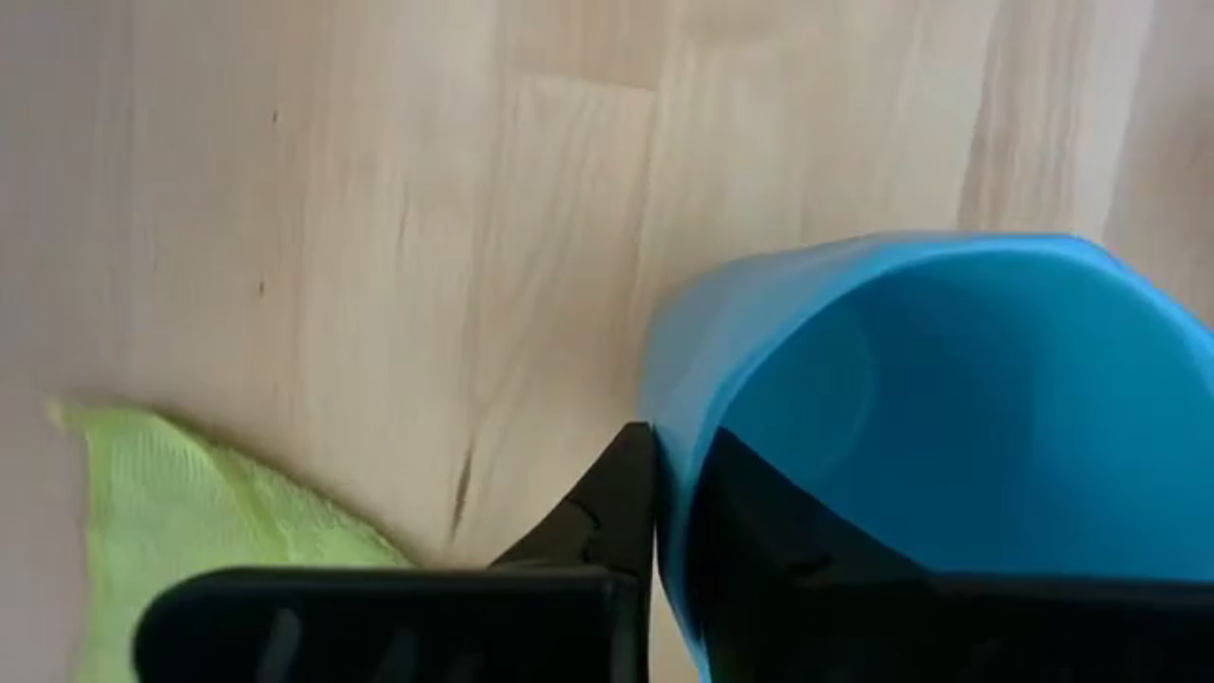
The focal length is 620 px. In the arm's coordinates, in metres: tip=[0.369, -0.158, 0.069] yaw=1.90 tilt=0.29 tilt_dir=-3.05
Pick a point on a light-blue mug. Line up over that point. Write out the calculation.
Light-blue mug: at (958, 376)
Going straight down, the gripper lands at: (632, 397)
Error right in the picture: about 0.069 m
Error up in the picture: about 0.010 m
Picture right, in the arm's axes = (cos(yaw), sin(yaw)) = (cos(1.90), sin(1.90)) = (-0.323, 0.946)
Picture up, in the arm's axes = (-sin(yaw), cos(yaw)) = (-0.946, -0.323)
Move = error right * picture right + error up * picture up = 0.069 * (-0.323, 0.946) + 0.010 * (-0.946, -0.323) = (-0.032, 0.062) m
New position = tip + move = (0.369, -0.158) + (-0.032, 0.062) = (0.337, -0.096) m
Length of the move = sqrt((-0.032)^2 + 0.062^2) = 0.070 m
Already lined up (within 0.02 m)? 0.070 >= 0.02, so no
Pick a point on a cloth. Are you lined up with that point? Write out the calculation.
Cloth: at (196, 511)
Going straight down, the gripper lands at: (632, 397)
Error right in the picture: about -0.122 m
Error up in the picture: about -0.030 m
Picture right, in the arm's axes = (cos(yaw), sin(yaw)) = (cos(1.90), sin(1.90)) = (-0.323, 0.946)
Picture up, in the arm's axes = (-sin(yaw), cos(yaw)) = (-0.946, -0.323)
Move = error right * picture right + error up * picture up = -0.122 * (-0.323, 0.946) + (-0.030) * (-0.946, -0.323) = (0.068, -0.106) m
New position = tip + move = (0.369, -0.158) + (0.068, -0.106) = (0.437, -0.264) m
Length of the move = sqrt(0.068^2 + (-0.106)^2) = 0.126 m
Lined up (within 0.02 m)? 0.126 >= 0.02, so no
